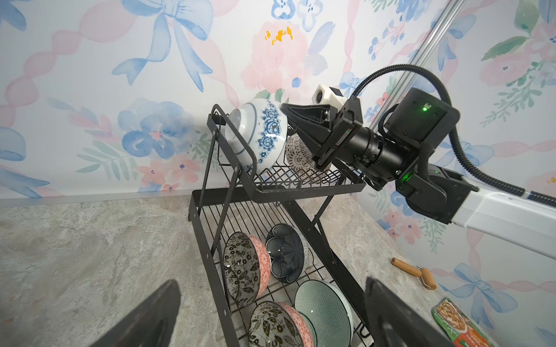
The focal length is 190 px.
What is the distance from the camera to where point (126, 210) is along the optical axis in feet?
1.39

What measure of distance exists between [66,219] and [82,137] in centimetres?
14.9

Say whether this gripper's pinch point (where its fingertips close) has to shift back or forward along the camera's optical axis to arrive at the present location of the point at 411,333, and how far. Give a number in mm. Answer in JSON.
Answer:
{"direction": "back", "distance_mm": 31}

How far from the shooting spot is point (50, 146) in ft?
1.16

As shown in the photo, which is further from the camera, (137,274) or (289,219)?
(289,219)

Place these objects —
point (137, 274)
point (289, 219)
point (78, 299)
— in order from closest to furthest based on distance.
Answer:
1. point (78, 299)
2. point (137, 274)
3. point (289, 219)

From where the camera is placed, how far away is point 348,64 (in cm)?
60.3

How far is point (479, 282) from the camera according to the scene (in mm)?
618

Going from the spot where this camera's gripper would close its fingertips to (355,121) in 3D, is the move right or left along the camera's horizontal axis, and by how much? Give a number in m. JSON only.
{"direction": "right", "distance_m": 0.105}

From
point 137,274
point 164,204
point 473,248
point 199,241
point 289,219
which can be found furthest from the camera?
point 473,248

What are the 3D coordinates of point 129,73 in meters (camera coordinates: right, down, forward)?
(-0.261, -0.175, 0.352)

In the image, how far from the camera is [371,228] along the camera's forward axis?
739mm

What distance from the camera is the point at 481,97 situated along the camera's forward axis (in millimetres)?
608

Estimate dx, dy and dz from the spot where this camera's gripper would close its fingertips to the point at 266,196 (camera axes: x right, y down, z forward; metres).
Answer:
(-0.009, -0.028, 0.143)

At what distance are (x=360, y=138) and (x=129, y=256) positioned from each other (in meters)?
0.44

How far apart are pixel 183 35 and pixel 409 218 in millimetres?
905

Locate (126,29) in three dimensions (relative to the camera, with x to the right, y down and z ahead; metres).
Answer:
(-0.241, -0.226, 0.319)

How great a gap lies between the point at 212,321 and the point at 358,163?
34.3cm

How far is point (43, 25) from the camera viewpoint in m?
0.27

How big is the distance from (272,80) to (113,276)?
19.90 inches

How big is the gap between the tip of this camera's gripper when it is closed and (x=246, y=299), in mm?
298

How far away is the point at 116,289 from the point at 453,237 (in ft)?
3.09

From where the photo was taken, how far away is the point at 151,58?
0.36m

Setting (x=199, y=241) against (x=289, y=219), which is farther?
(x=289, y=219)

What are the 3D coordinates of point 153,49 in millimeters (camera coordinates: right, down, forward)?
(-217, -214, 349)

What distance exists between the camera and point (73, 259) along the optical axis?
32.3 centimetres

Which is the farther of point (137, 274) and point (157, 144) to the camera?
point (157, 144)
